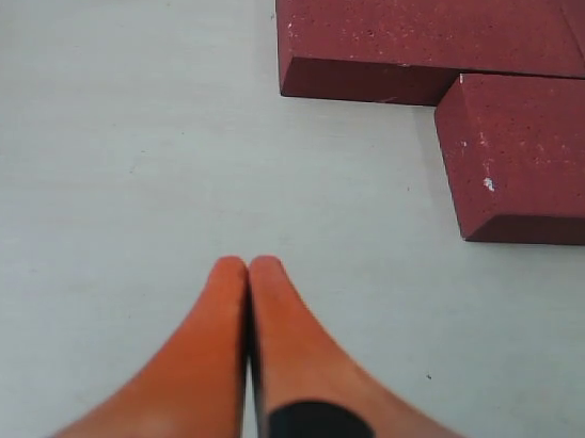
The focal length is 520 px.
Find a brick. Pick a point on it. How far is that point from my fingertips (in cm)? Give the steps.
Where the fingertips would meet: pixel (249, 298), depth ≈ 12.0 cm
Brick: pixel (510, 131), depth ≈ 37.8 cm
Ahead = object depth - fingertip depth = 37.8 - 12.0 = 25.8 cm
Right of the fingertips ≈ 19.0 cm
Down from the fingertips ≈ -5.1 cm
Straight-line distance = sqrt(ahead^2 + right^2 + down^2) = sqrt(25.8^2 + 19.0^2 + (-5.1)^2) = 32.4 cm
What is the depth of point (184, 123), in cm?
40.9
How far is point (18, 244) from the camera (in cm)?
34.6
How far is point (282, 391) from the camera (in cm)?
6.7
